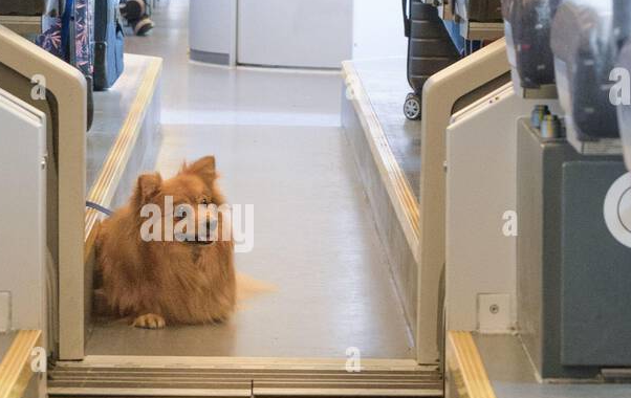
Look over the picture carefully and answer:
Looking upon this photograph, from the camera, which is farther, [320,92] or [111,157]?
[320,92]

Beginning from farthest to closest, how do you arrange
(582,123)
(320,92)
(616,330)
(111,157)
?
(320,92) > (111,157) > (616,330) > (582,123)

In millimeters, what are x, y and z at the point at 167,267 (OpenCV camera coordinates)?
(-437, 202, 4848)

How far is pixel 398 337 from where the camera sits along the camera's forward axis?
4723mm

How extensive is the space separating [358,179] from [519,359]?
3663 millimetres

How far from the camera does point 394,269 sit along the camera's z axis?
18.0 feet

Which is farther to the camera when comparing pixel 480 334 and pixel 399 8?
pixel 399 8

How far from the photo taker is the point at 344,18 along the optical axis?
11.3 meters

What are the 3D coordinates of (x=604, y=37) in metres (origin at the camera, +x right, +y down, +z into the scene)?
(0.47, -0.26, 2.73)

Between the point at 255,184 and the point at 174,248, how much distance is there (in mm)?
2247

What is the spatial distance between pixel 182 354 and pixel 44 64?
89cm

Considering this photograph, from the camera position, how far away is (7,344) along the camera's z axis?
382 cm

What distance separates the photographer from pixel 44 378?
13.1ft

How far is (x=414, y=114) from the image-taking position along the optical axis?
7.53m

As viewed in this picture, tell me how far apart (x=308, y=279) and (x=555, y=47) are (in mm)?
2644

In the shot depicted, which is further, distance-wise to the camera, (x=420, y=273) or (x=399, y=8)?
(x=399, y=8)

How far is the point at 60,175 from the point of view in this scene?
167 inches

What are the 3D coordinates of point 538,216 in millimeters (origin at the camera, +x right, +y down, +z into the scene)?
(480, 38, 3608)

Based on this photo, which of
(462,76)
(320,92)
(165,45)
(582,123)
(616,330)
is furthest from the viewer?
(165,45)

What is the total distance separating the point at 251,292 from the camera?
5.27 metres

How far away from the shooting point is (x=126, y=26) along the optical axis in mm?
13642

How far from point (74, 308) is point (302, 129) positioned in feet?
15.3

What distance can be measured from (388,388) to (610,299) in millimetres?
873
